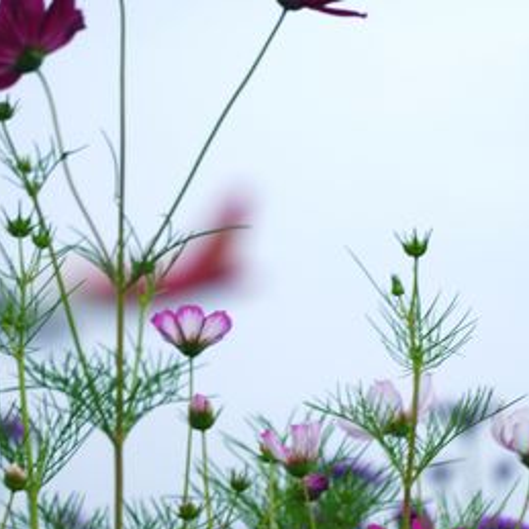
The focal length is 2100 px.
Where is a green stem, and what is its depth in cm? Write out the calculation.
Pixel: (215, 131)
Endpoints: (148, 250), (284, 11)
Size in pixels = √((284 - 148)² + (250 - 11)²) = 275 px
Physical size ≈ 14.4 cm
Depth = focal length × physical size / size in pixels = 2100 × 14.4 / 275 = 110.0 cm
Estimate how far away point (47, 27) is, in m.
1.090
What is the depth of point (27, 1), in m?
1.086
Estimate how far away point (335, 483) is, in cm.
131.9
